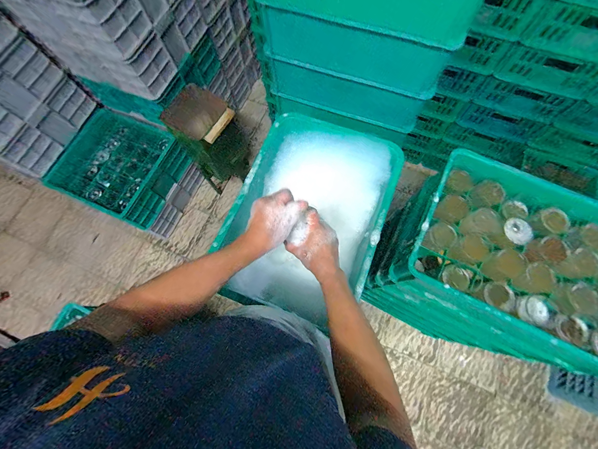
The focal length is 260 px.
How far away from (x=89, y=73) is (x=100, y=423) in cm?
150.2

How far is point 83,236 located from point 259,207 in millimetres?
1667

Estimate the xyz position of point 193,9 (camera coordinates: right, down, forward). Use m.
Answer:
(-0.495, -1.012, 1.200)

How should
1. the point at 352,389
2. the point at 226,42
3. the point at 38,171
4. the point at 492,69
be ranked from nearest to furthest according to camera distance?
the point at 352,389, the point at 492,69, the point at 38,171, the point at 226,42

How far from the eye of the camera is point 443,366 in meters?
1.339

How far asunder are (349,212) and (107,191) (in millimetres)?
1220

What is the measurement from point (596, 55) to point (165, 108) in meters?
1.747

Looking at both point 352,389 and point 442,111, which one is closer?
point 352,389

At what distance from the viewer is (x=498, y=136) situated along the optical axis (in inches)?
49.81

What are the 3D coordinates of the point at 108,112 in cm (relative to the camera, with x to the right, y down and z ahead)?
(-99.8, -58.5, 133.8)

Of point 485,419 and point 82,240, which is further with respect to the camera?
point 82,240

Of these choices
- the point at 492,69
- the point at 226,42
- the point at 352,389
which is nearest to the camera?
the point at 352,389

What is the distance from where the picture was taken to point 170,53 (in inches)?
44.85

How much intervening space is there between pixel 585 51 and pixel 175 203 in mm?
1856

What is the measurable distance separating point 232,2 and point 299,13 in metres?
1.060

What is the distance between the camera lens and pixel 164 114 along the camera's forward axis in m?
1.334

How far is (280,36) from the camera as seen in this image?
2.371 ft

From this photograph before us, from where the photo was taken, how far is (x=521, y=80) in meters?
1.013

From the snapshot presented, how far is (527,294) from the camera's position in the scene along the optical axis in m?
0.536

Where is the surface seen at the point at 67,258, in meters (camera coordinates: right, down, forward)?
(-1.412, 0.208, 1.556)

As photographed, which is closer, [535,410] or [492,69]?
[492,69]

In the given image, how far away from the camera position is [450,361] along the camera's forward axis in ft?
4.388

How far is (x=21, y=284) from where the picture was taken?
1.497 m
